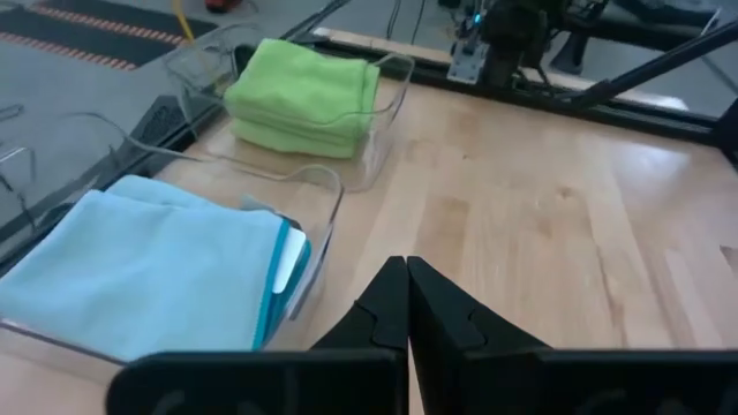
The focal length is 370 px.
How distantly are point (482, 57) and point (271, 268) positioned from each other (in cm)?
63.4

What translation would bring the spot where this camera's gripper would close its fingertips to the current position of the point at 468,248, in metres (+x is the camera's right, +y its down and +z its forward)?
(0.089, 0.019, 0.274)

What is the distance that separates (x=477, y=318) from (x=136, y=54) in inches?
129.94

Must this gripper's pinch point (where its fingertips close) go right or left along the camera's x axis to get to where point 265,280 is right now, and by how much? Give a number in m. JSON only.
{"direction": "left", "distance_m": 0.081}

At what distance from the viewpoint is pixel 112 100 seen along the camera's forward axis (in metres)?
2.19

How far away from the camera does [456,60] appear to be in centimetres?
68.9

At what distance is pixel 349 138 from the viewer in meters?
0.44

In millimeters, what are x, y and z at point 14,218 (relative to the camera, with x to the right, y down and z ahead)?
(-284, 6, 294)

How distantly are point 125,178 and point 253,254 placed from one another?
6.21 inches

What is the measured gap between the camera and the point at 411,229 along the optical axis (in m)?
0.40

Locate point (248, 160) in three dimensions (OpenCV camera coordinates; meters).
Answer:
(-0.150, -0.061, 0.452)

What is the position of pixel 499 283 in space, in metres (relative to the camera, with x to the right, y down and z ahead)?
(0.122, 0.068, 0.354)

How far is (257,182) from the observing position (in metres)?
0.43

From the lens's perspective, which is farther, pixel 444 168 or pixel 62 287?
pixel 444 168

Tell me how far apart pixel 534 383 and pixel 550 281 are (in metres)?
0.36

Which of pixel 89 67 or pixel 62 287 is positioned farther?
pixel 89 67

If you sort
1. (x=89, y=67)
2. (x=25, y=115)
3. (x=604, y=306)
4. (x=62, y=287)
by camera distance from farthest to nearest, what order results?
(x=89, y=67), (x=25, y=115), (x=604, y=306), (x=62, y=287)

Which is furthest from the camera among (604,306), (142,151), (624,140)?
(624,140)

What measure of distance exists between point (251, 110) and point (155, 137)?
5.11 inches

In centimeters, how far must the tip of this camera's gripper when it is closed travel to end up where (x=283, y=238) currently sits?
17.2

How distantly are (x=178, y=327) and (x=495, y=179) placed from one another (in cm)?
38.3

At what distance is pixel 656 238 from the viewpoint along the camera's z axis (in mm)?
419

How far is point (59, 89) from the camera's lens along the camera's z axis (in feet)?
7.31

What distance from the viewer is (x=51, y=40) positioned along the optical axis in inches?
105.29

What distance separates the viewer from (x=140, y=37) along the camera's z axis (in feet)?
9.40

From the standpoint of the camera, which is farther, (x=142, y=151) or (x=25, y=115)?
(x=25, y=115)

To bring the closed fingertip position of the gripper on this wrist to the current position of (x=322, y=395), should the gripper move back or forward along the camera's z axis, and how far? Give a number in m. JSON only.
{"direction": "back", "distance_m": 0.073}
